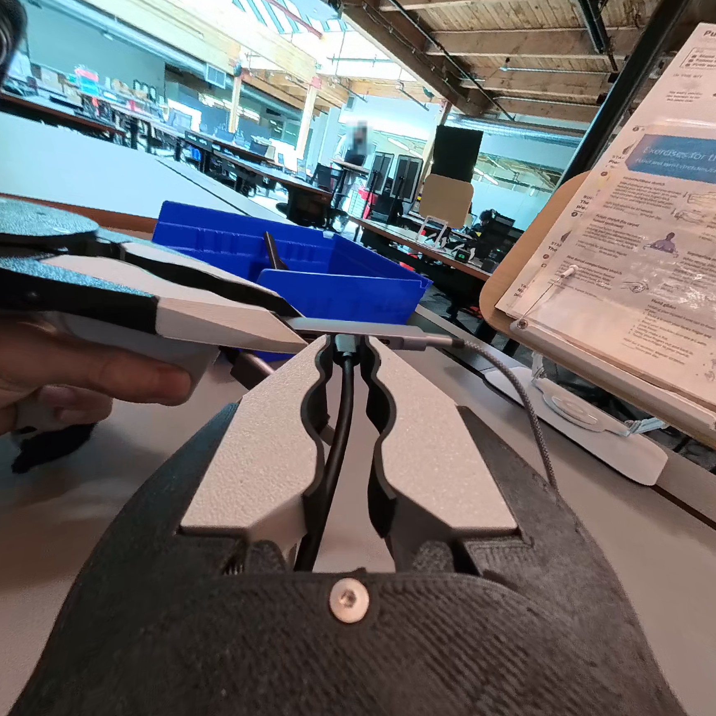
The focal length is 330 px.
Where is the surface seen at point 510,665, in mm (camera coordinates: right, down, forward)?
(20, 40, 43)

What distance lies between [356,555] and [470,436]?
150 mm

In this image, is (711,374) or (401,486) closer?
(401,486)

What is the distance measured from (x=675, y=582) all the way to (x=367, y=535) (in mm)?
255

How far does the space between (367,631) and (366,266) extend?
53.2 cm

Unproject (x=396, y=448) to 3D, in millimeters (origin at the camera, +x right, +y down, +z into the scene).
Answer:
(9, 22, 80)

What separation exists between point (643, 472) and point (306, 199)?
3.745 metres

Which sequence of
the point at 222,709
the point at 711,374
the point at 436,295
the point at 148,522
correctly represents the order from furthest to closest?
1. the point at 436,295
2. the point at 711,374
3. the point at 148,522
4. the point at 222,709

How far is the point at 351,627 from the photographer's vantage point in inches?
1.80

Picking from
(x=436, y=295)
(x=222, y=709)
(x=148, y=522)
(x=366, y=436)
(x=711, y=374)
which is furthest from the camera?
(x=436, y=295)

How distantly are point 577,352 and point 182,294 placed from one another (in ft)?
1.253

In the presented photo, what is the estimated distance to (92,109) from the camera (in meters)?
2.115

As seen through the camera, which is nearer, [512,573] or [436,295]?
[512,573]

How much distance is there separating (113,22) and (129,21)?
215 millimetres

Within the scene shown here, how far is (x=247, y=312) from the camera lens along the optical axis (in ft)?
0.473

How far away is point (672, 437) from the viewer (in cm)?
257.9

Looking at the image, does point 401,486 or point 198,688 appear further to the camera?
point 401,486

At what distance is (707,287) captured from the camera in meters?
0.347

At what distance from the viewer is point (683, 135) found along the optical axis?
0.401 metres

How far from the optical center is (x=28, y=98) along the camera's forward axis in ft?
6.151

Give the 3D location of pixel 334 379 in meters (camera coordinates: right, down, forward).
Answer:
(-0.027, 0.023, 0.360)

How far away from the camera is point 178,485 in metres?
0.069

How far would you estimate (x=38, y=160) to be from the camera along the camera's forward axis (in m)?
0.703
